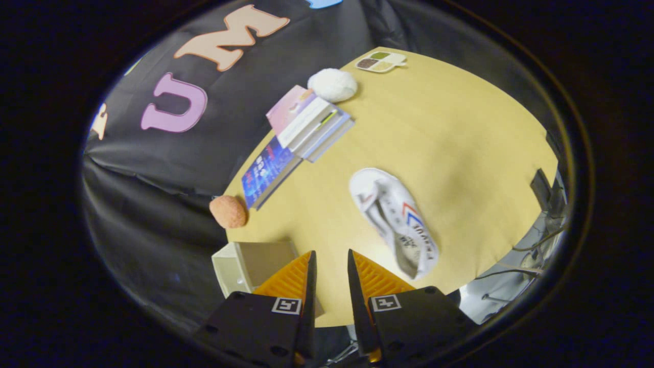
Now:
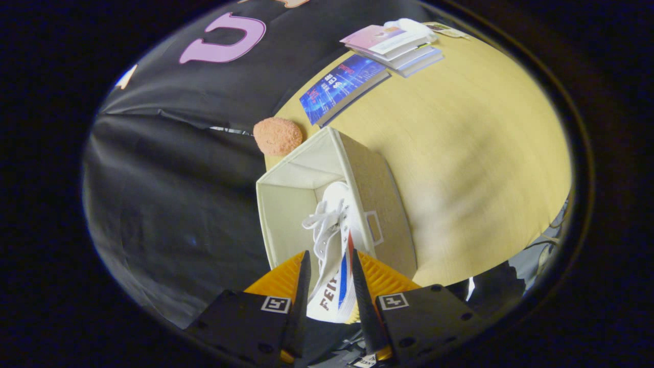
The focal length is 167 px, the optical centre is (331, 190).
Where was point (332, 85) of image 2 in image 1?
[260, 171]
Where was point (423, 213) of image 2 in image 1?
[323, 284]
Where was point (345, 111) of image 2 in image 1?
[268, 200]
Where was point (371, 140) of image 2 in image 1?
[284, 229]
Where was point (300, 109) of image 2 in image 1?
[241, 189]
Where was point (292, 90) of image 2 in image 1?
[240, 161]
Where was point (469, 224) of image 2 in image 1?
hidden
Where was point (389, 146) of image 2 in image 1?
[297, 233]
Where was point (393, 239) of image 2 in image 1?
hidden
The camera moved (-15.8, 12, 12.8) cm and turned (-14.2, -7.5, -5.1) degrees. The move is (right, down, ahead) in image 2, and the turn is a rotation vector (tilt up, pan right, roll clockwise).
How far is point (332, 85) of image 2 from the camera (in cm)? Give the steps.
Same point in image 1: (260, 171)
Lens distortion: too large to triangulate
Depth by eye ≈ 38.1 cm
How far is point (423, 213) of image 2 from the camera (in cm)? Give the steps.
Same point in image 1: (323, 284)
Lens distortion: too large to triangulate
Depth by eye ≈ 27.4 cm
